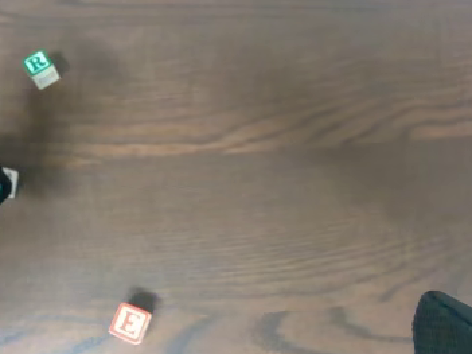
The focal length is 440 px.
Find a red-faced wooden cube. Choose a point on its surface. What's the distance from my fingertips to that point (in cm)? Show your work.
Where the fingertips would meet: pixel (194, 328), depth ~ 9.5 cm
Red-faced wooden cube: pixel (132, 319), depth ~ 41.9 cm
Forward = object depth - fingertip depth = 41.9 - 9.5 = 32.4 cm
Right of the fingertips ~ -6.0 cm
Down from the fingertips ~ 11.1 cm
Distance = sqrt(forward**2 + right**2 + down**2) = sqrt(32.4**2 + (-6.0)**2 + 11.1**2) = 34.8 cm
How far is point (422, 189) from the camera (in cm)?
49.7
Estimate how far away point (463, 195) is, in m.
0.494
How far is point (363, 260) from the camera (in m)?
0.468
